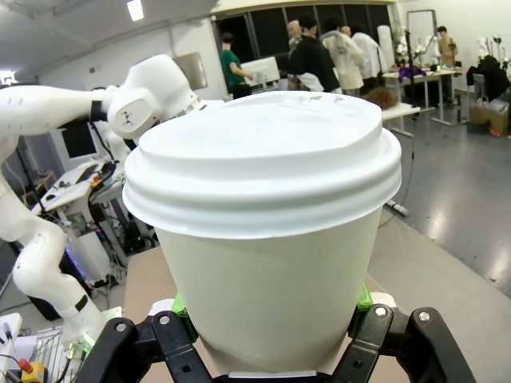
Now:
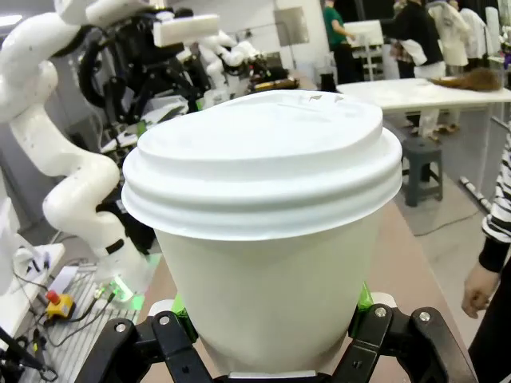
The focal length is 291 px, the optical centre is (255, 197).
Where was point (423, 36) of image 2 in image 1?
[319, 68]
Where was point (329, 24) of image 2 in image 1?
[227, 66]
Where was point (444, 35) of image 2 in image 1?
[339, 63]
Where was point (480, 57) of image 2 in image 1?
[375, 75]
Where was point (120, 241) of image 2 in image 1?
[85, 297]
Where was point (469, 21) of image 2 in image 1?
[362, 44]
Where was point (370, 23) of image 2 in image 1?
[265, 60]
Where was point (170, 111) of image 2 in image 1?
[85, 170]
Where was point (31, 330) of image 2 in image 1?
out of view
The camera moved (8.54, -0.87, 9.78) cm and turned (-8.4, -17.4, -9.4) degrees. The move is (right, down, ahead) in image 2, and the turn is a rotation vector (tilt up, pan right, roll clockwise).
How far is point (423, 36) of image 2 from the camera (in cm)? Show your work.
Match in image 1: (319, 68)
Lens distortion: too large to triangulate
Estimated depth ≈ 210.9 cm
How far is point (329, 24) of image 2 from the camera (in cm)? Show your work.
Match in image 1: (227, 66)
Lens distortion: too large to triangulate
Estimated depth ≈ 351.2 cm
